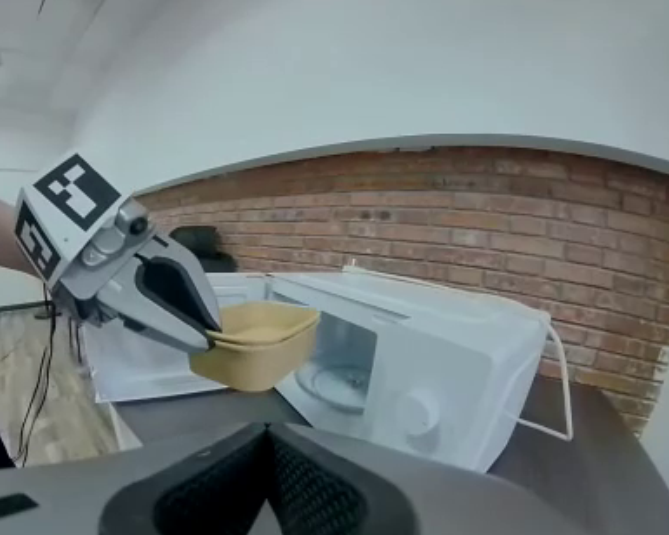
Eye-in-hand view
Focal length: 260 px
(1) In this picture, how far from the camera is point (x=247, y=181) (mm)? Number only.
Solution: 1218
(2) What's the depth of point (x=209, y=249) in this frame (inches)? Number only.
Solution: 48.9
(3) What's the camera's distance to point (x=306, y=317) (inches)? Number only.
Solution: 13.2
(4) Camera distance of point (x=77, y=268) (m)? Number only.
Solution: 0.138
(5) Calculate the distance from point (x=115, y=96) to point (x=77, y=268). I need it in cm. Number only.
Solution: 305.5
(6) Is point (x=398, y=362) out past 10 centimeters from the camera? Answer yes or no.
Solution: Yes.
